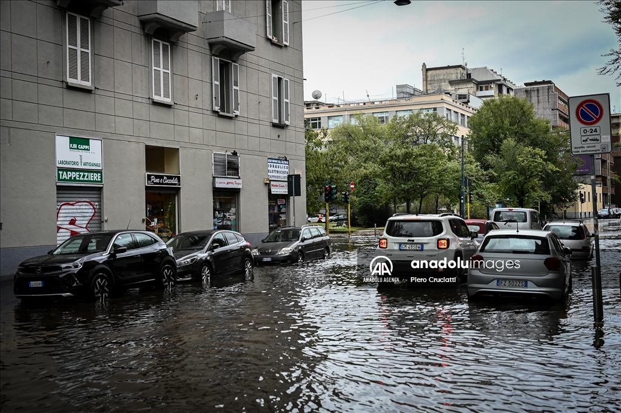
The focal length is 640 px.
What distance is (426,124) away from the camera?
7481 centimetres

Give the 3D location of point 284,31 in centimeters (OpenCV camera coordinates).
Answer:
(-140, -926, 3406)

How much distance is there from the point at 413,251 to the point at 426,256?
334 millimetres

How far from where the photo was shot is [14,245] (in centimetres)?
1955

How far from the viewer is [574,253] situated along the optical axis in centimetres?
2406

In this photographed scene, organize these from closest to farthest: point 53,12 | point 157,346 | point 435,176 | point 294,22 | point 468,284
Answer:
point 157,346
point 468,284
point 53,12
point 294,22
point 435,176

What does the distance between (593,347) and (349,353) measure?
10.7 ft

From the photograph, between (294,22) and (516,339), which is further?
(294,22)

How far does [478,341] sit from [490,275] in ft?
11.9

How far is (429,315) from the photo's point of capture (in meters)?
11.5

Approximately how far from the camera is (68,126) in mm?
21344

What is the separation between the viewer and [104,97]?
74.5 ft

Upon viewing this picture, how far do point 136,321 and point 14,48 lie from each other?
485 inches

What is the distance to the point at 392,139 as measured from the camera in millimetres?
76438

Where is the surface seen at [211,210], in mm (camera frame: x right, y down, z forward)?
(-4344, 186, 28156)

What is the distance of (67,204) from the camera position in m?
21.5

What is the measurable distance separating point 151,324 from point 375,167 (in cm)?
4649

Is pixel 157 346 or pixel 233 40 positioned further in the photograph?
pixel 233 40

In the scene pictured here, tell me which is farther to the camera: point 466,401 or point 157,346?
point 157,346

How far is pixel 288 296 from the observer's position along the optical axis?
14516 millimetres

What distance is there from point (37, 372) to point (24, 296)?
685 centimetres

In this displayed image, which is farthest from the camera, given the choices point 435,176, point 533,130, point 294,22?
point 533,130

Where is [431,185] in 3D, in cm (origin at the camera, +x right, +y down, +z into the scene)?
(980, -172, 5206)
